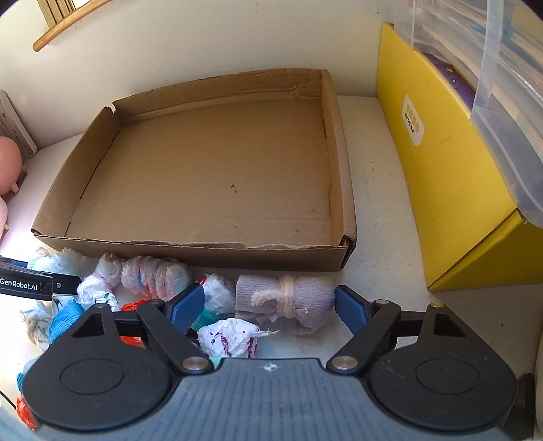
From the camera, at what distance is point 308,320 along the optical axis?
128 mm

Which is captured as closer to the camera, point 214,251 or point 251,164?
point 214,251

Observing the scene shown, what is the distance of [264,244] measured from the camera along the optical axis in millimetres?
190

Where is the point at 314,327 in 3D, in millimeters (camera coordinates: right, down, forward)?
(22, 50, 132)

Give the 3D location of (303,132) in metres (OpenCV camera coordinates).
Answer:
(0.028, -0.104, 0.233)

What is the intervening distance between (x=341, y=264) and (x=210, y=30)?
29.2cm

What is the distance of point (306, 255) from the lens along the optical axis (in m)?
0.141

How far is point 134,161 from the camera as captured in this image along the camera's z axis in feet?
0.862

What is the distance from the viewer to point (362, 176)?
0.206 meters

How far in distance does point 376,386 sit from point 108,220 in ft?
0.926

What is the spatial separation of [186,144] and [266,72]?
0.125m

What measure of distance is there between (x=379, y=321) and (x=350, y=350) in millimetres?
21

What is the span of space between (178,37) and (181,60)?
0.035 meters

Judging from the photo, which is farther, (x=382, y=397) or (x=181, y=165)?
(x=181, y=165)

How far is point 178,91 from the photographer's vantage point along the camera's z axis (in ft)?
0.872

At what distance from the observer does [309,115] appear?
0.243 meters

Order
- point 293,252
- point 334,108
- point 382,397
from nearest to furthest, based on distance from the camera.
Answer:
point 382,397 < point 293,252 < point 334,108

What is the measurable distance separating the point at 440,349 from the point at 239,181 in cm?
20.0

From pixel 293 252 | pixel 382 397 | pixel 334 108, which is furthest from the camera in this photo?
pixel 334 108

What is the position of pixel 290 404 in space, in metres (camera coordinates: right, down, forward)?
(0.003, 0.035, 0.045)

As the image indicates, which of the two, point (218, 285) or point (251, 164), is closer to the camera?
point (218, 285)

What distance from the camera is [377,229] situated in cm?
18.4

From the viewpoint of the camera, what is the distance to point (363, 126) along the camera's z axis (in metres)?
0.235
